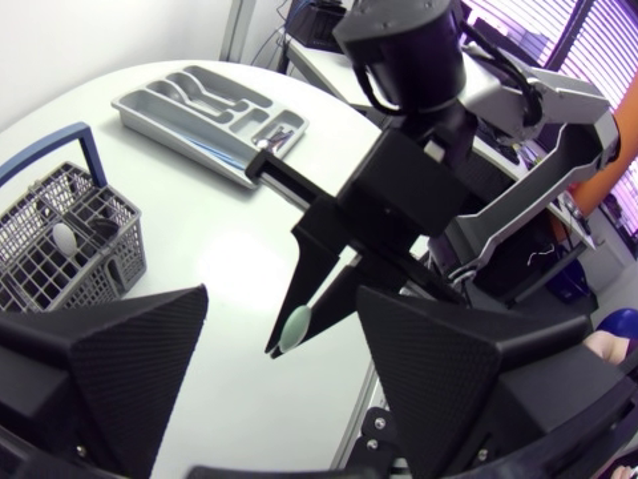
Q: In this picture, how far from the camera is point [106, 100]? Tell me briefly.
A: Approximately 0.529 m.
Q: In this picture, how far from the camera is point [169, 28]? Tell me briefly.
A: Approximately 0.734 m.
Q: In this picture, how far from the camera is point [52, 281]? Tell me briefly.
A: Approximately 0.195 m.
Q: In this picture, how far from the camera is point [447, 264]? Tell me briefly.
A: Approximately 0.400 m.
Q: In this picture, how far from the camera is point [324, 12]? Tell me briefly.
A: Approximately 1.029 m.
